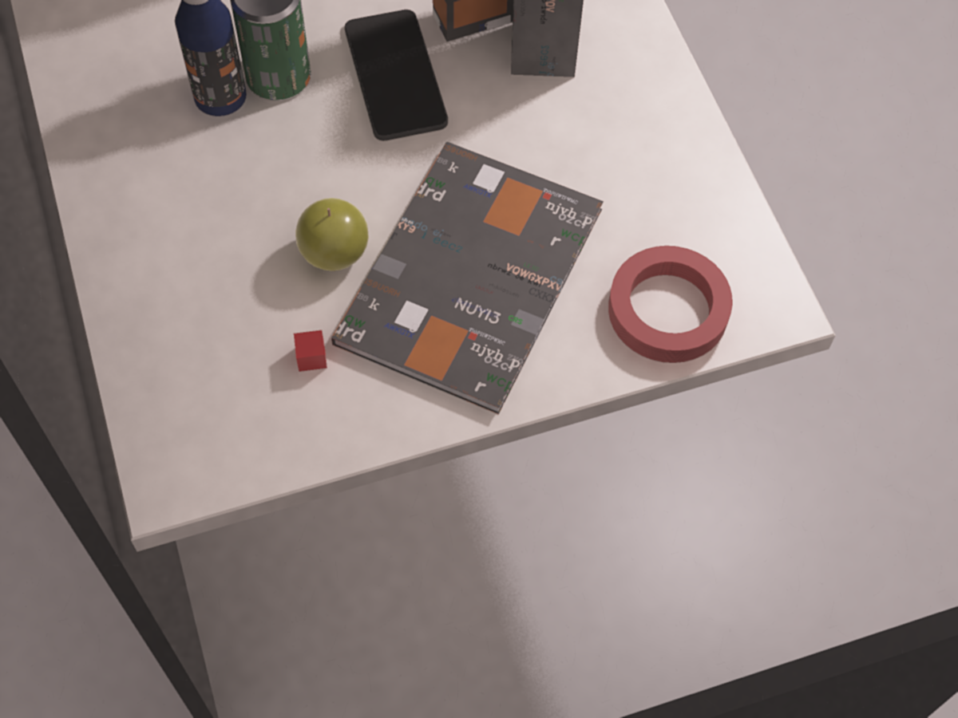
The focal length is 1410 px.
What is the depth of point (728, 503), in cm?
188.2
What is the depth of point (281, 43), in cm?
134.4
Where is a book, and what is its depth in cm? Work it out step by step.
Pixel: (469, 277)
Edges: (391, 234), (549, 314)
Size in the image = √((549 − 391)² + (314 − 234)²) = 177 px
True size ≈ 16.8 cm
Distance from the camera = focal length × true size ÷ size in the image = 1410 × 16.8 ÷ 177 = 133.8 cm
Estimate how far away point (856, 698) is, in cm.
113.4
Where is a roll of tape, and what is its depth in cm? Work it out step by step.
Pixel: (685, 270)
Edges: (611, 291), (729, 317)
Size in the image = √((729 − 611)² + (317 − 291)²) = 121 px
True size ≈ 11.0 cm
Distance from the camera = focal length × true size ÷ size in the image = 1410 × 11.0 ÷ 121 = 128.2 cm
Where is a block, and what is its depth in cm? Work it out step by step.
Pixel: (310, 350)
Edges: (307, 331), (312, 369)
Size in the image = √((312 − 307)² + (369 − 331)²) = 38 px
True size ≈ 3.4 cm
Distance from the camera = focal length × true size ÷ size in the image = 1410 × 3.4 ÷ 38 = 126.2 cm
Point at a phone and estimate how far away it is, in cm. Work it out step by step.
Pixel: (395, 75)
Edges: (360, 84), (431, 64)
Size in the image = √((431 − 360)² + (84 − 64)²) = 74 px
True size ≈ 7.5 cm
Distance from the camera = focal length × true size ÷ size in the image = 1410 × 7.5 ÷ 74 = 142.9 cm
